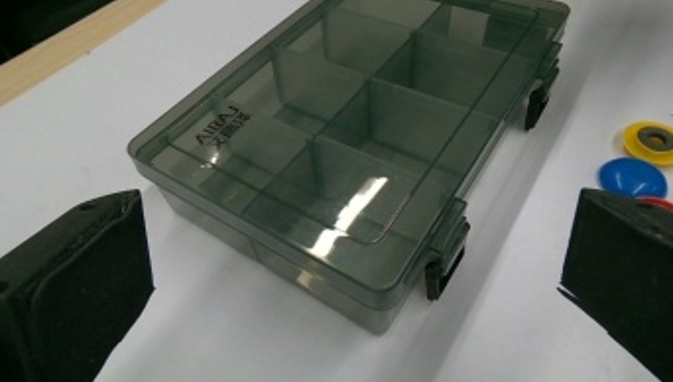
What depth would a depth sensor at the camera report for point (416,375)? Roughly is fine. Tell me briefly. 159 mm.
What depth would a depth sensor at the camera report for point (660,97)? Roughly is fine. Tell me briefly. 247 mm.
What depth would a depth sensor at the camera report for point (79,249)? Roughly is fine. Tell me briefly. 68 mm.
